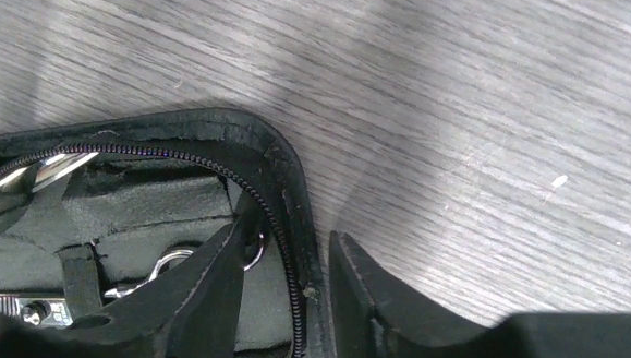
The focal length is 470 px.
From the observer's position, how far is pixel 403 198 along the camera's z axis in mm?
144

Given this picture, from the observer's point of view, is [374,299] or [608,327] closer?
[608,327]

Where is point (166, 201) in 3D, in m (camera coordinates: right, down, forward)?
(-0.047, 0.007, 0.147)

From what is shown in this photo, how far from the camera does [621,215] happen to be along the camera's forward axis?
0.136m

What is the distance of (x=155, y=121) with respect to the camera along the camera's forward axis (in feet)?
0.473

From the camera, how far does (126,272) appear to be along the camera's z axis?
16.4 centimetres

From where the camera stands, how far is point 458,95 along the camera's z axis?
5.13 inches

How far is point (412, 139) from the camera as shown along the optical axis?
0.449 ft

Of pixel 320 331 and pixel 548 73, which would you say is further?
pixel 320 331

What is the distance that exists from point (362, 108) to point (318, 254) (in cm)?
5.0

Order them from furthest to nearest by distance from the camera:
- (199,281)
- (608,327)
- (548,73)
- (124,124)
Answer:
(124,124), (548,73), (199,281), (608,327)

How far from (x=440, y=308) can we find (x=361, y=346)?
0.016 m

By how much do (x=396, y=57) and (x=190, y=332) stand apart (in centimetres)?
8.7

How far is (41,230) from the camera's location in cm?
16.1

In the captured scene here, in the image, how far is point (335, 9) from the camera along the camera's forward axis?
0.415 ft

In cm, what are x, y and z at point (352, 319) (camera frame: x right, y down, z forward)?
(0.8, 2.9, 9.9)

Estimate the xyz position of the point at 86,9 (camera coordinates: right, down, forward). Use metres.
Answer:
(-0.068, -0.050, 0.136)

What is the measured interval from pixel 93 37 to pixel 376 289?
0.368ft

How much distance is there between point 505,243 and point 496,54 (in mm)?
56

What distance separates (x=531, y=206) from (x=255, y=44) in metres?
0.092

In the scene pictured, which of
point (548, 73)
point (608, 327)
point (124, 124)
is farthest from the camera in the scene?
point (124, 124)

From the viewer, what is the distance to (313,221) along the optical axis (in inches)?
5.94

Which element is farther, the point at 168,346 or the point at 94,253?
the point at 94,253
